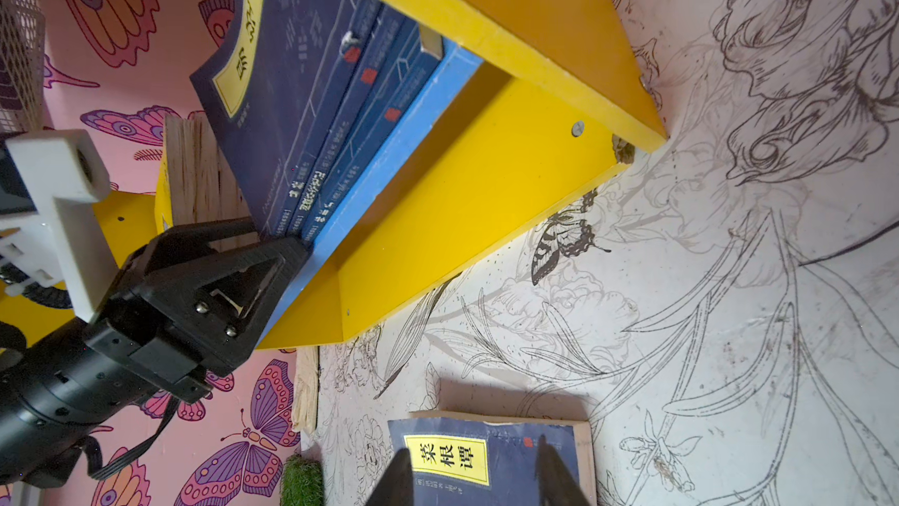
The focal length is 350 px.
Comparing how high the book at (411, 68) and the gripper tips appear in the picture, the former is higher.
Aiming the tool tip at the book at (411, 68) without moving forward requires 20 millimetres to the left and 91 millimetres up.
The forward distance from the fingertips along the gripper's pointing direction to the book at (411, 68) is 80 millimetres.
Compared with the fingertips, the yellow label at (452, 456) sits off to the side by 14 millimetres to the left.
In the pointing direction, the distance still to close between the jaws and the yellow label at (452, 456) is 130 millimetres.
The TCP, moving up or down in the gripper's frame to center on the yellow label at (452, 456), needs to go 171 millimetres down.
